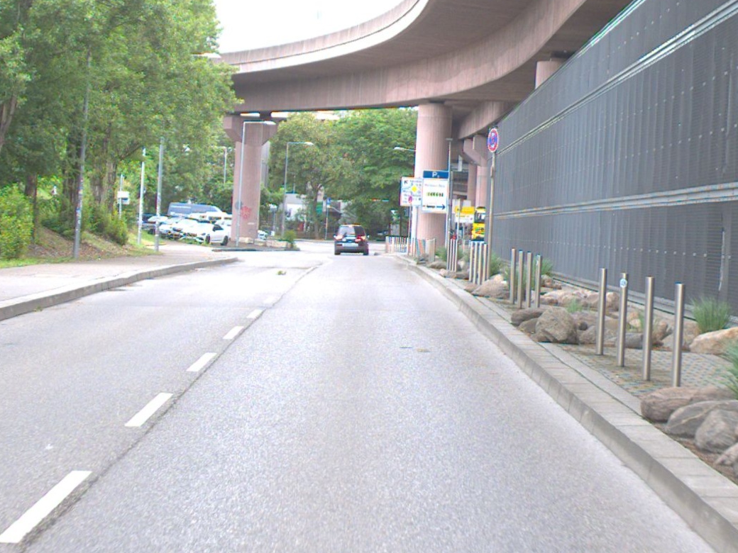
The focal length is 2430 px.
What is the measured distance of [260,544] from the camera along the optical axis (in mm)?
11518

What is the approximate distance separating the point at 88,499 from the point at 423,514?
6.05ft

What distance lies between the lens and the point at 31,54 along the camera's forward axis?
6098cm

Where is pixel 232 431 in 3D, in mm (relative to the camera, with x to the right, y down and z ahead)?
(-972, 1093, 17323)

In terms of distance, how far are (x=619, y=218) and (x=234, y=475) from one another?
4066cm

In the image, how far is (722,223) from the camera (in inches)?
1441

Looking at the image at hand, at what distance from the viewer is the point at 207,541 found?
1155 centimetres

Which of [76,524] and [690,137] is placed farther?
[690,137]

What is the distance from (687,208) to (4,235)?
89.9 feet

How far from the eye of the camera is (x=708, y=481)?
13091 mm

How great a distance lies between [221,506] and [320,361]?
1296cm

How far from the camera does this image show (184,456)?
15.5 metres

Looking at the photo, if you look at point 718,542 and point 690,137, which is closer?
point 718,542

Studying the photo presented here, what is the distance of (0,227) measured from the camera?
64336 mm

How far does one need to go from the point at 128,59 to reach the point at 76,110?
203cm

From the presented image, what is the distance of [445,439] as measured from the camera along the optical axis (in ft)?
55.9

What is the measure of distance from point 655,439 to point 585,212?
1933 inches

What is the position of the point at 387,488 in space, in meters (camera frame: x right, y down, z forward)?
(0.10, 1.21, 13.93)

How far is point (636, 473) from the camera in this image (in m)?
15.0

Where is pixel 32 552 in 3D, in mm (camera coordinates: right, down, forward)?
(-1533, 1250, 11103)
